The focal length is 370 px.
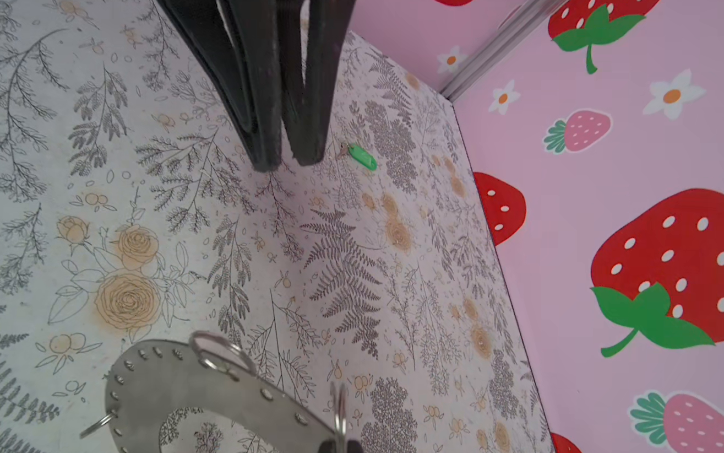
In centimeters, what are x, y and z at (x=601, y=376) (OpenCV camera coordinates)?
(32.4, 19.3, 50.9)

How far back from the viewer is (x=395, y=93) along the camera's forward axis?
0.654m

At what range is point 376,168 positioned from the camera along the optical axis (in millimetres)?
513

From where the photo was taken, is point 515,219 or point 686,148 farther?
point 515,219

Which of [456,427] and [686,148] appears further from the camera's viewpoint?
[686,148]

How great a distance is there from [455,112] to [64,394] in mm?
813

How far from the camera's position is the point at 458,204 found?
2.050 feet

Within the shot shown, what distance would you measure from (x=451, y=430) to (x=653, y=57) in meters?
0.571

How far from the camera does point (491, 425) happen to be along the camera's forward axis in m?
0.428

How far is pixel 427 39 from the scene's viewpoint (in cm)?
76.1

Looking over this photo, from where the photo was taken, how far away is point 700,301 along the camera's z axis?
18.14 inches

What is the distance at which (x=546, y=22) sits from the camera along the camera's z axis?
72.7 cm

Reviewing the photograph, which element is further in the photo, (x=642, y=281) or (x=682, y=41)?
(x=682, y=41)

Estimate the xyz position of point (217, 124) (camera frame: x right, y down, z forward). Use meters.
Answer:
(-0.143, -0.093, 0.365)

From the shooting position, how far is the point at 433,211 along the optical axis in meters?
0.562

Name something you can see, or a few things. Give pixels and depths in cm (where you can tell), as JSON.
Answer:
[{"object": "keyring", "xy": [162, 383]}, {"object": "green key", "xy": [362, 156], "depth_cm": 50.2}]

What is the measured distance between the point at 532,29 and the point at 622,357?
0.563 metres

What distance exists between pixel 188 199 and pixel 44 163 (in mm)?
96
